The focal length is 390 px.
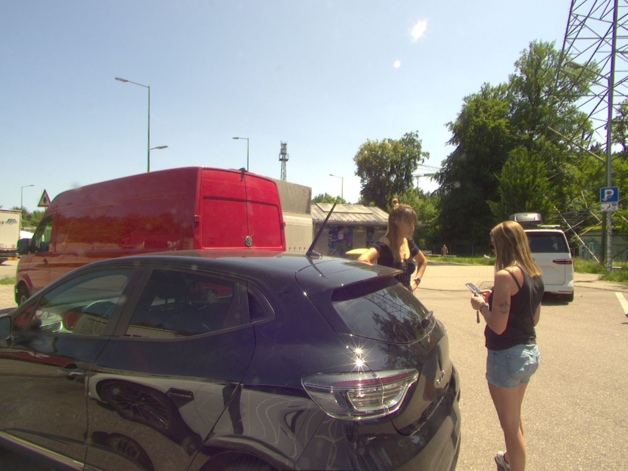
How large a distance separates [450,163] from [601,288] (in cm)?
4187

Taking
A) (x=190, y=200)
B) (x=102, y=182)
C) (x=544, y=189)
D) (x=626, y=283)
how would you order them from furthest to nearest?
(x=544, y=189)
(x=626, y=283)
(x=102, y=182)
(x=190, y=200)

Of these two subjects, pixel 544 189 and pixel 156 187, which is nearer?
pixel 156 187

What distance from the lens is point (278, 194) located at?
618 cm

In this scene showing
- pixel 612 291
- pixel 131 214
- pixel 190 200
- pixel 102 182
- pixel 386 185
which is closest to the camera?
pixel 190 200

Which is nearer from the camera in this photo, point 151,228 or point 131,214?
point 151,228

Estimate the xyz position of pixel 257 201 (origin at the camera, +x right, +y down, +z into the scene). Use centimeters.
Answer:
(-85, -49, 574)

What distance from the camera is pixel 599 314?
8262 millimetres

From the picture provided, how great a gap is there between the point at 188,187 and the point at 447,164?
52.6 m

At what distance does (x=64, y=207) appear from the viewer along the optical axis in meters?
7.16

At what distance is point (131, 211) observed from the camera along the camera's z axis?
574 cm

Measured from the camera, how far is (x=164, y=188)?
5312 millimetres

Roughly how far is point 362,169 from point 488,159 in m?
19.8

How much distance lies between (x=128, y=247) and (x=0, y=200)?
89.5 metres

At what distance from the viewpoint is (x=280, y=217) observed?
6.19 m

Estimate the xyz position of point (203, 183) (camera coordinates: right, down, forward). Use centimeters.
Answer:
(-144, -65, 501)

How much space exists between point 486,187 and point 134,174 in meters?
62.2

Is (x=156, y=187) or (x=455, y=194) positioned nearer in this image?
(x=156, y=187)

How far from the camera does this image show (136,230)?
559cm

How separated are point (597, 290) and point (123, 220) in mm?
14207

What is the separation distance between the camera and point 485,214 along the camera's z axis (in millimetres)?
50737

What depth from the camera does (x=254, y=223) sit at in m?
5.66

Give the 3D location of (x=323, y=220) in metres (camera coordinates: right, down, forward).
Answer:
(0.68, -0.99, 27.52)
